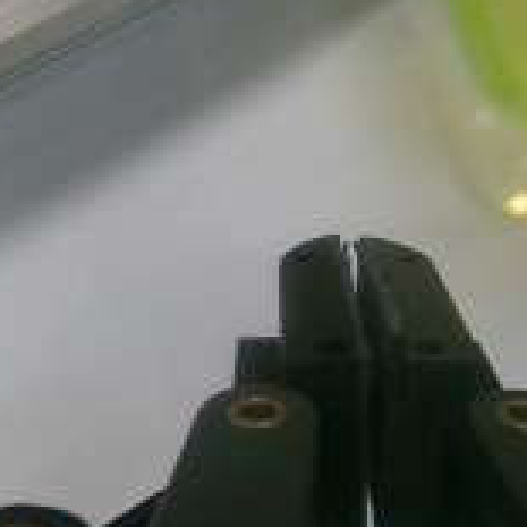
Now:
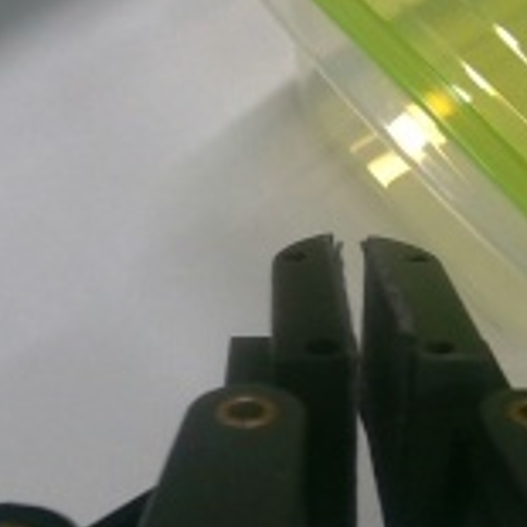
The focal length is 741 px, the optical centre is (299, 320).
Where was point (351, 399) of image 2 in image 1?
on the gripper
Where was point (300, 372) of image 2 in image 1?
on the gripper
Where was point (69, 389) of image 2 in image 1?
hidden
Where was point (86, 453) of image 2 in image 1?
hidden
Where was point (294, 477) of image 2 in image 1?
on the gripper
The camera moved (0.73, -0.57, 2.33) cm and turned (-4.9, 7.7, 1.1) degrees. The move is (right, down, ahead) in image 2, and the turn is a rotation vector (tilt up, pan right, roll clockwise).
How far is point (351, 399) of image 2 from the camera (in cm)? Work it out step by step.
In image 1: it moves with the camera, so can't triangulate
Depth ≈ 8.8 cm
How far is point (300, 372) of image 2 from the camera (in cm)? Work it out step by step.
In image 1: it moves with the camera, so can't triangulate
Depth ≈ 8.7 cm
